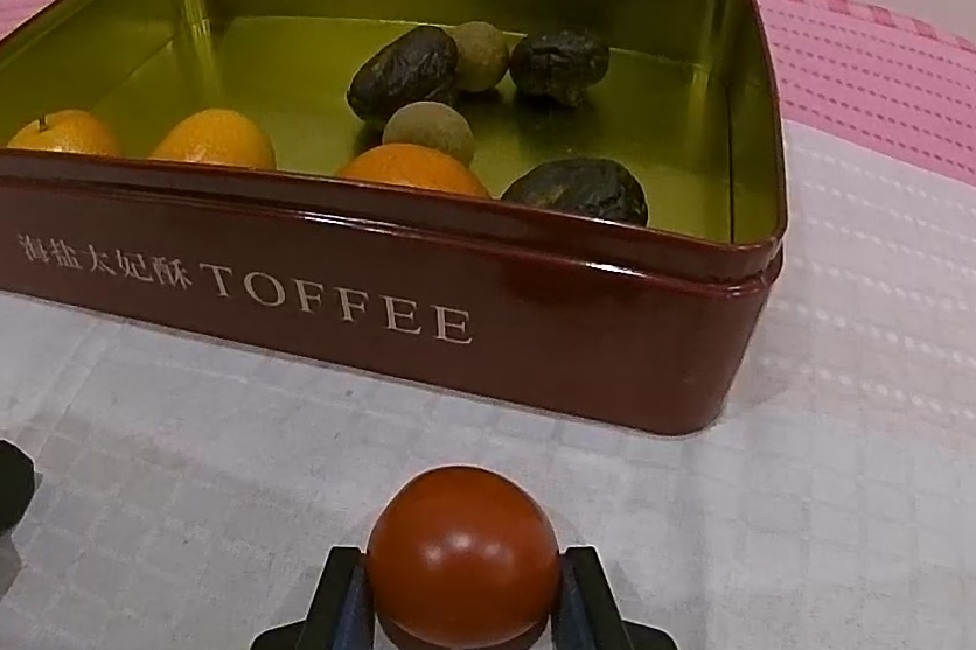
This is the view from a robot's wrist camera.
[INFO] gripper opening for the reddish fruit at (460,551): 30 mm
